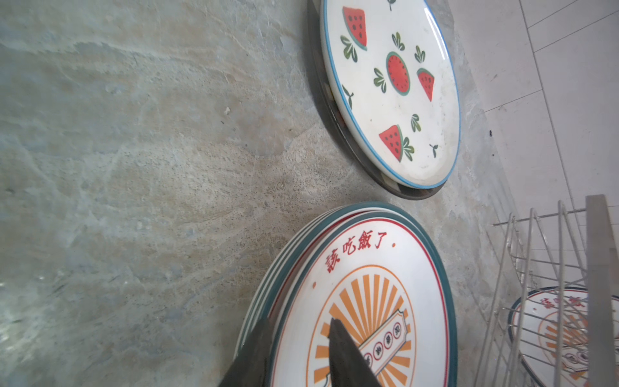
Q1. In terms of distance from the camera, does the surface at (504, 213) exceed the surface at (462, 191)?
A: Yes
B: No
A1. A

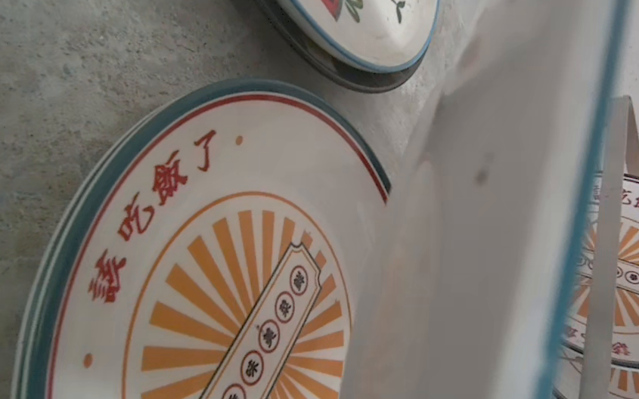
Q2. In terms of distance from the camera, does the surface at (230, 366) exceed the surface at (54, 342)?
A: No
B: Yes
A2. B

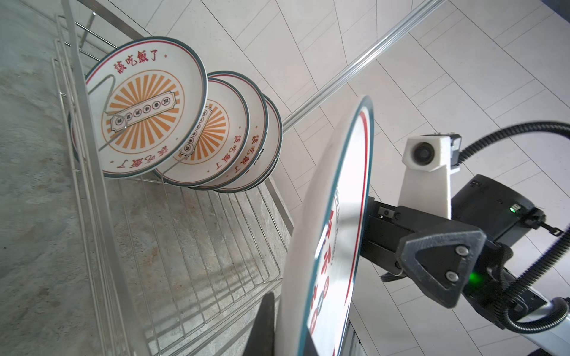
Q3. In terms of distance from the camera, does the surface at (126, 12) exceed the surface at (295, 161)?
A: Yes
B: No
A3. B

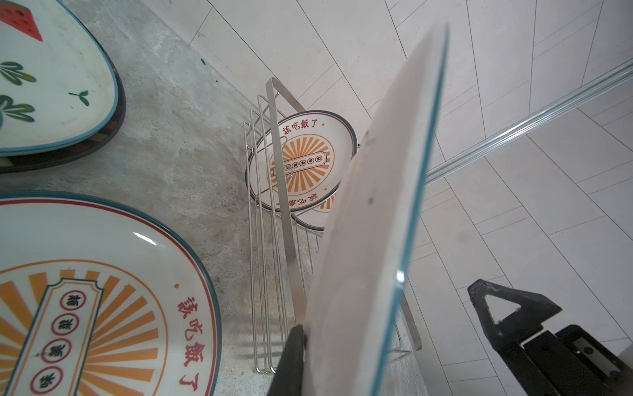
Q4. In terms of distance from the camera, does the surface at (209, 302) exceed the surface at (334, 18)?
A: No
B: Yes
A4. A

